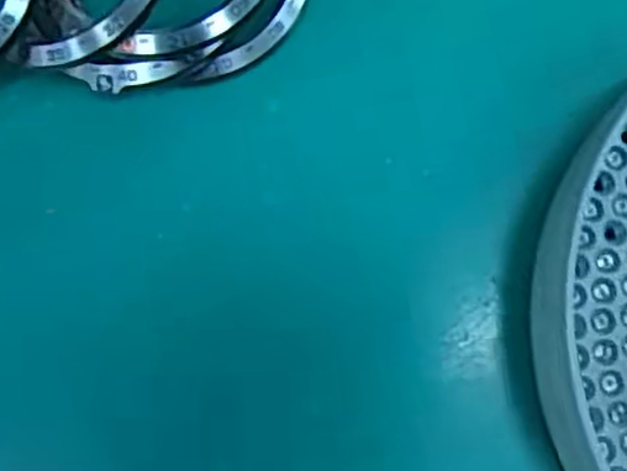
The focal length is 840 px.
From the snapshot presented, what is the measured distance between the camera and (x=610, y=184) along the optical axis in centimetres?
14.2

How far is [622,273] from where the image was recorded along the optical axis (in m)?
0.140

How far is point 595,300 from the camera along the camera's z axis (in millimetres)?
138

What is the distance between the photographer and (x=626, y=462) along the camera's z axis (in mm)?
134

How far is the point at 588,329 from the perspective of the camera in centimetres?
13.7

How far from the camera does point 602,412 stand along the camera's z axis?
0.135 metres
